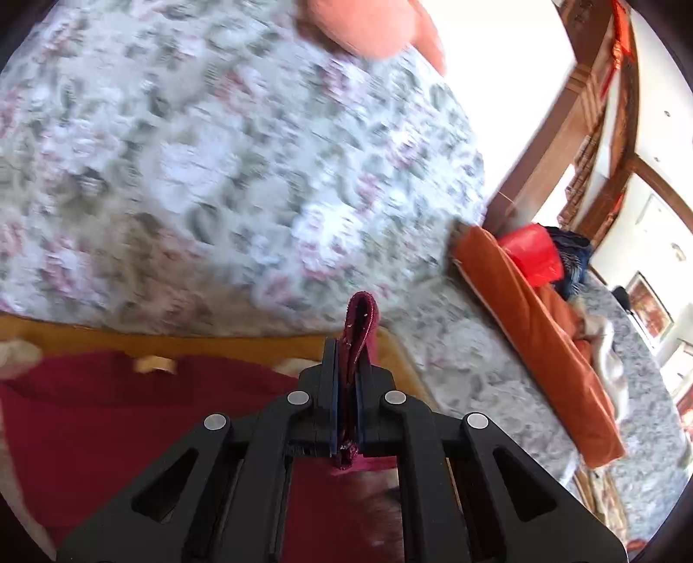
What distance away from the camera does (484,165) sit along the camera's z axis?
0.519 m

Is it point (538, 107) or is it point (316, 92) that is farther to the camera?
point (538, 107)

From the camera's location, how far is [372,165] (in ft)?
1.297

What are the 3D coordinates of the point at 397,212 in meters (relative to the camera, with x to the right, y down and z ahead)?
(0.097, -0.126, 0.460)

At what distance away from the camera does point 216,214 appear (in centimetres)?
29.6

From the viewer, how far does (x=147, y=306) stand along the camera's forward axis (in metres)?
0.272

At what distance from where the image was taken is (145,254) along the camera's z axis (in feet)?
0.823

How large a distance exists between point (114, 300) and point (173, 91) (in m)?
0.260

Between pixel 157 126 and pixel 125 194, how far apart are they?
8.6 cm

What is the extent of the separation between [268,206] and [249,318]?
0.160 metres

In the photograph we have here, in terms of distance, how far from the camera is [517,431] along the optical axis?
33.5 cm

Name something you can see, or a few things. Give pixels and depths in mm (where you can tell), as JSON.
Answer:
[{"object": "red sleeve", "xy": [361, 311]}, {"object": "orange cushion", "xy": [542, 325], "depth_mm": 386}, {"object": "red bag", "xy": [532, 256], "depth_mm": 755}]

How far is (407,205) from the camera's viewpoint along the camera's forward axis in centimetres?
46.7

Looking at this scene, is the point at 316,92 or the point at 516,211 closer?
the point at 316,92

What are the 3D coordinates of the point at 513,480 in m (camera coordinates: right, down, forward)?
(0.047, 0.055, 0.048)

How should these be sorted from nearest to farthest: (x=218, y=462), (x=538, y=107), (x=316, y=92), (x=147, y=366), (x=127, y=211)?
(x=218, y=462) < (x=127, y=211) < (x=147, y=366) < (x=316, y=92) < (x=538, y=107)

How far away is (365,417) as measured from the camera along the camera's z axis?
0.250ft

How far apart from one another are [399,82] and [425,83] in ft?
0.204
